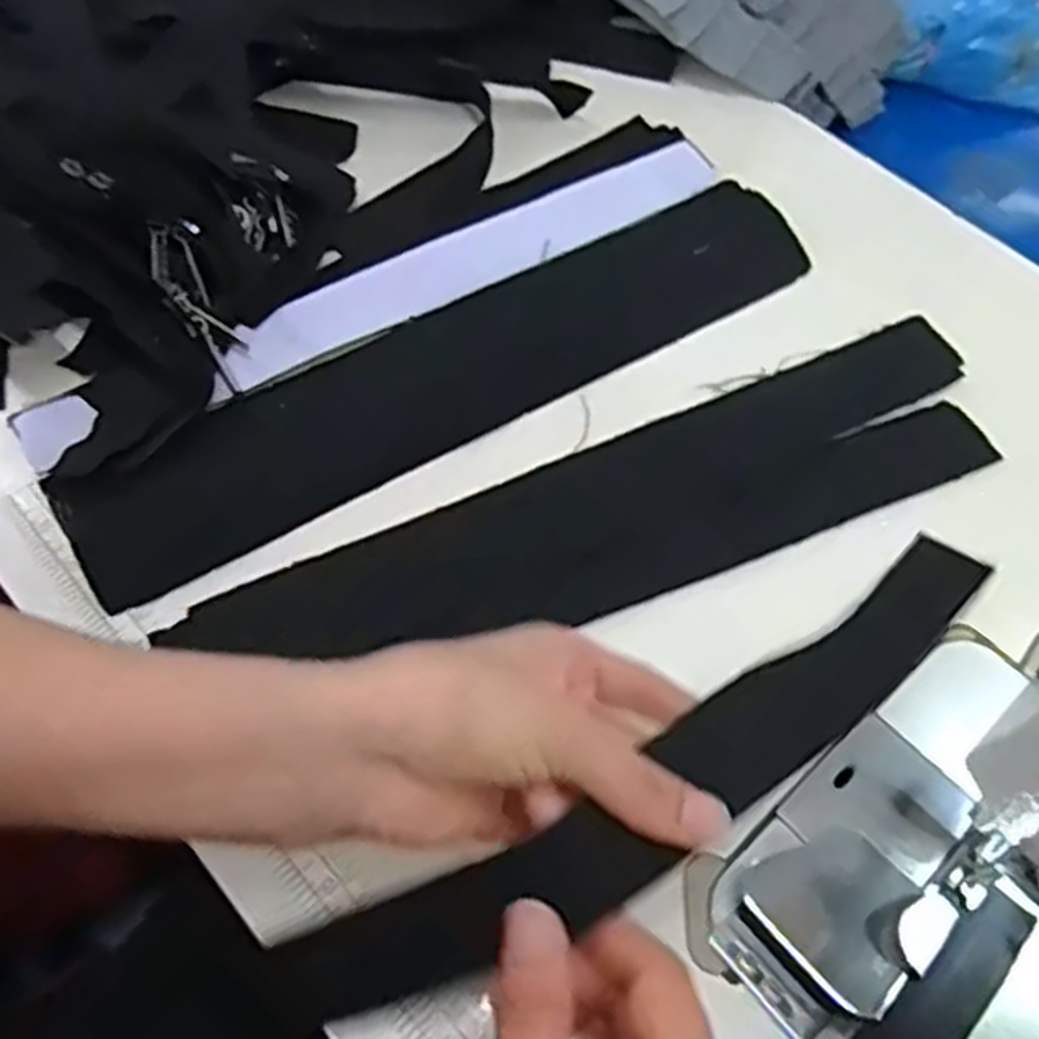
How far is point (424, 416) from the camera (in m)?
0.475
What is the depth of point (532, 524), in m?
0.444
